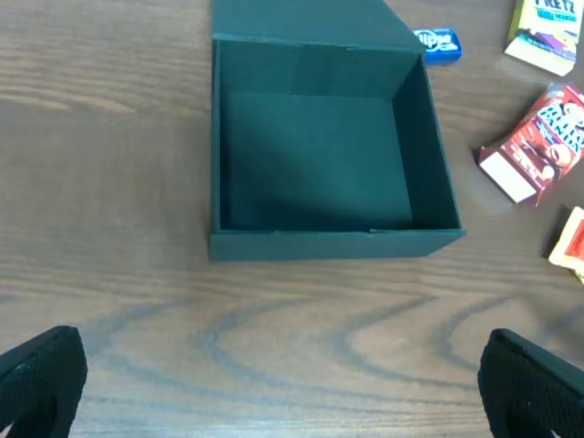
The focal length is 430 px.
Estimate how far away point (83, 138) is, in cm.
40.9
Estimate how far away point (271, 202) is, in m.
0.411
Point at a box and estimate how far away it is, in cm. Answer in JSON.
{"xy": [550, 2], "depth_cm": 54.1}
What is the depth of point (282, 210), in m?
0.409
